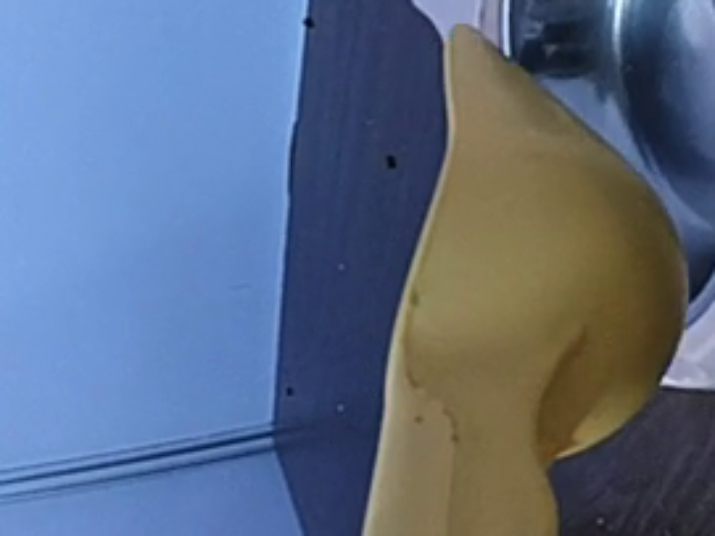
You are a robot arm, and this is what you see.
Camera distance of the point at (x=64, y=426)? Answer: 1027 mm
Camera distance of the point at (x=54, y=466)? Answer: 1084 mm
From where this photo was taken, how far away is the point at (x=275, y=225)? Answer: 851 mm
does the point at (x=217, y=476) exceed 2000 mm in distance from the camera
Return a boolean. Answer: False
Depth reading at the point at (x=11, y=51)? Answer: 620 mm
ok so the point at (x=410, y=315) and the point at (x=125, y=376), which one is further away from the camera in this shot Answer: The point at (x=125, y=376)
